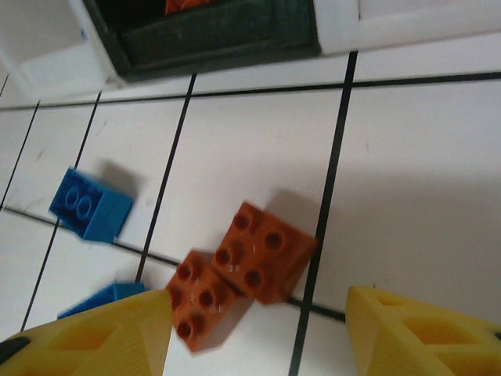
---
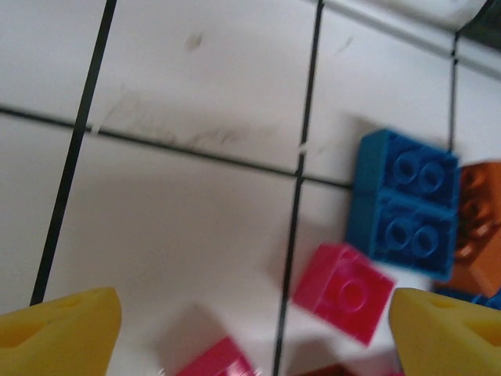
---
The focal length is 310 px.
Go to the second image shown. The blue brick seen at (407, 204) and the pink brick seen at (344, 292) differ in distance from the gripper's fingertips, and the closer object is the pink brick.
